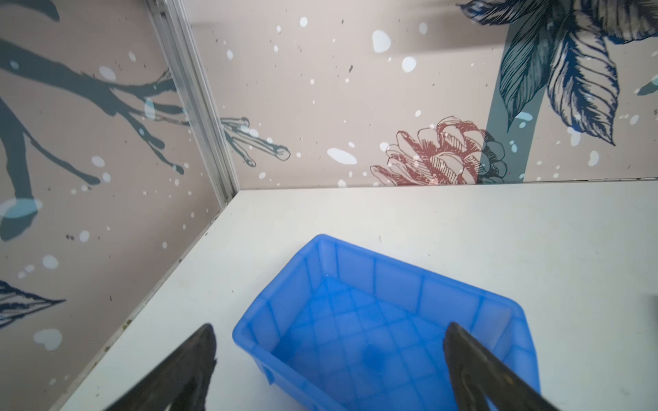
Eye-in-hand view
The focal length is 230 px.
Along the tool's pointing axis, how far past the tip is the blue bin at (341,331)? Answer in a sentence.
The remaining forward travel before the fingers are even with the blue bin at (341,331) is 8.9 cm.
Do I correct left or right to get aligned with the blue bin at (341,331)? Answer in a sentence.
To center on the blue bin at (341,331), the arm must translate right.
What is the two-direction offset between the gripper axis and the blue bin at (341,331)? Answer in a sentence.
In the gripper's own frame, pointing the fingers straight at the blue bin at (341,331) calls for a shift of 1.4 cm to the right and 12.5 cm down.
